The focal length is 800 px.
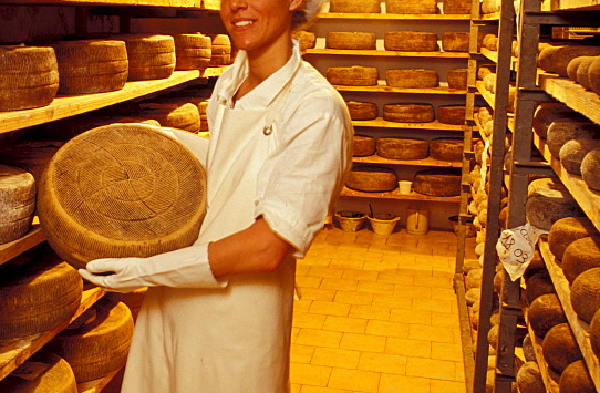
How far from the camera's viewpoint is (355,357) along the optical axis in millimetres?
4276

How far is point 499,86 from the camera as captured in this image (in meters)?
2.97

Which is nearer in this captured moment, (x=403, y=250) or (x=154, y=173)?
(x=154, y=173)

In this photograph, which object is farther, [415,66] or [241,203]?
[415,66]

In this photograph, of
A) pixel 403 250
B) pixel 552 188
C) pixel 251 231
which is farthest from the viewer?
pixel 403 250

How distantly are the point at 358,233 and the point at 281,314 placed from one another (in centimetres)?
479

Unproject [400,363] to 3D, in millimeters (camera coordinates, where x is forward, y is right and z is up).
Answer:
(4228, 510, -859)

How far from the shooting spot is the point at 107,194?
195 cm

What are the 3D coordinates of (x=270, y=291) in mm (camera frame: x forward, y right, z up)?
(1981, -74, -234)

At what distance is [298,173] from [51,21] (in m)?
1.91

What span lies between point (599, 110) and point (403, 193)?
5028 millimetres

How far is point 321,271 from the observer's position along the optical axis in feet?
18.7

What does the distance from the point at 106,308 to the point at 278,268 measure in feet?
3.77

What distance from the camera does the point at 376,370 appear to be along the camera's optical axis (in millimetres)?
4125

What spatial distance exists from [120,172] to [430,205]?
525 centimetres

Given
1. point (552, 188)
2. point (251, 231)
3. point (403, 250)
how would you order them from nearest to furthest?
1. point (251, 231)
2. point (552, 188)
3. point (403, 250)

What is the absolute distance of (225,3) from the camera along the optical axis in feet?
6.36

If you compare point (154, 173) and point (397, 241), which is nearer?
point (154, 173)

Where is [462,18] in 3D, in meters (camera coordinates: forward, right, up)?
(6.44, 1.28, 1.42)

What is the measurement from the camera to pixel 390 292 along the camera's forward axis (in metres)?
5.33

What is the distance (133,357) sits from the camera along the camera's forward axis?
6.96 feet

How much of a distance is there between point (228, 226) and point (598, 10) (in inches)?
50.9

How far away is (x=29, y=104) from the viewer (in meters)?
2.13
